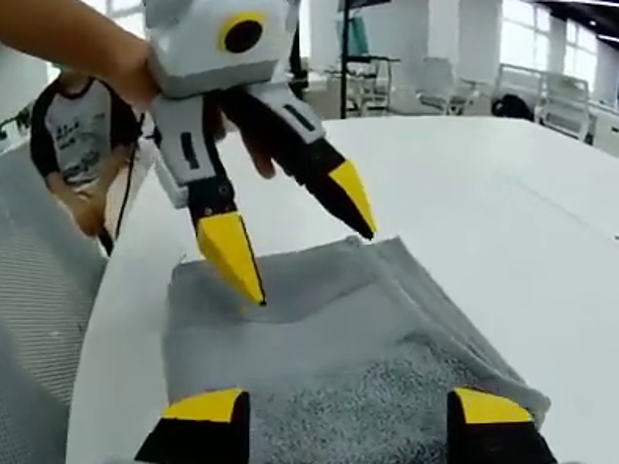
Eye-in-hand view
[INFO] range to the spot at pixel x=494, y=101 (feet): 7.8
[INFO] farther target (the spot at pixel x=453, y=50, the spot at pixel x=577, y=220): spot at pixel x=453, y=50
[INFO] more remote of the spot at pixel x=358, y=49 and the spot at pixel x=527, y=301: spot at pixel x=358, y=49
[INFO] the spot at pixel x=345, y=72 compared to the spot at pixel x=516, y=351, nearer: spot at pixel x=516, y=351
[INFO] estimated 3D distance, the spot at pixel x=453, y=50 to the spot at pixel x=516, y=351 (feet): 14.4
